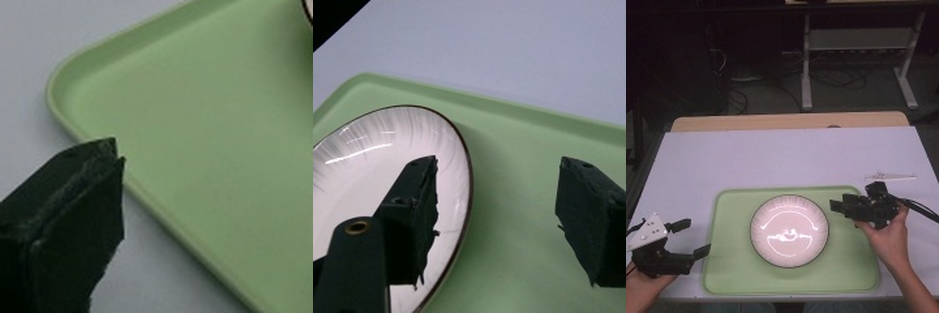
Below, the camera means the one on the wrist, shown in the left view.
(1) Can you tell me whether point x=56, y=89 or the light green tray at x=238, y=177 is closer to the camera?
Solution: the light green tray at x=238, y=177
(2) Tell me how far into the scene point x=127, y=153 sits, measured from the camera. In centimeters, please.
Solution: 22.1 centimeters
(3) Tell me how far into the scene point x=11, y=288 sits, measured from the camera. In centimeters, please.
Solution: 6.9 centimeters
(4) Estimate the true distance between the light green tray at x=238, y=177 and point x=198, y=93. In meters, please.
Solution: 0.057 meters
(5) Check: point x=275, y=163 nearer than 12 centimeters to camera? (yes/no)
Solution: no
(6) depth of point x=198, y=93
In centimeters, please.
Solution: 24.0 centimeters
